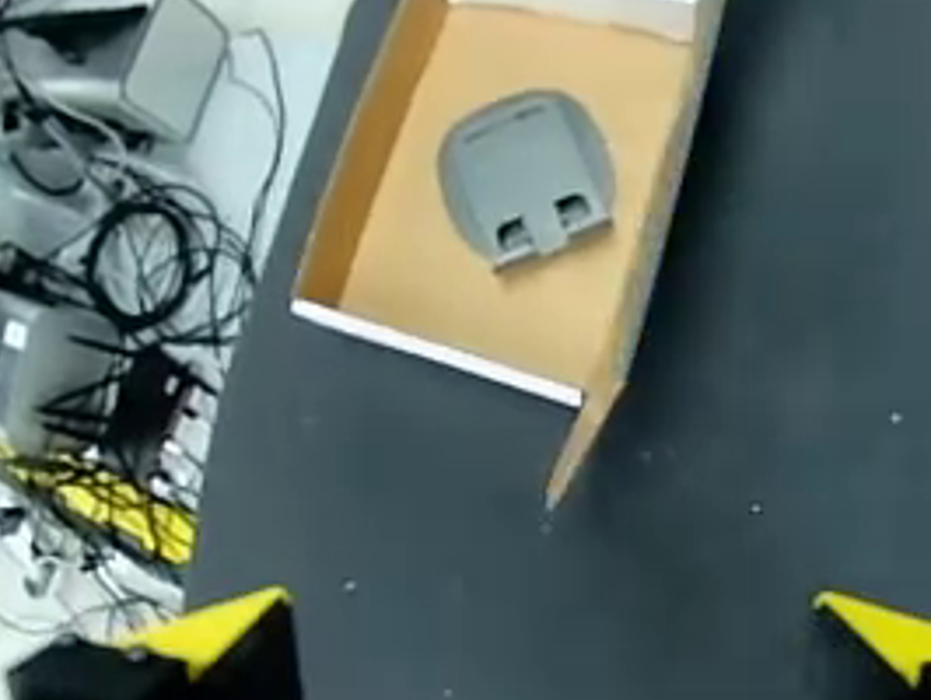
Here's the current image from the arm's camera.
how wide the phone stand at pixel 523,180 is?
approx. 8.1 centimeters

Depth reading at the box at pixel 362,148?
approx. 34.9 centimeters

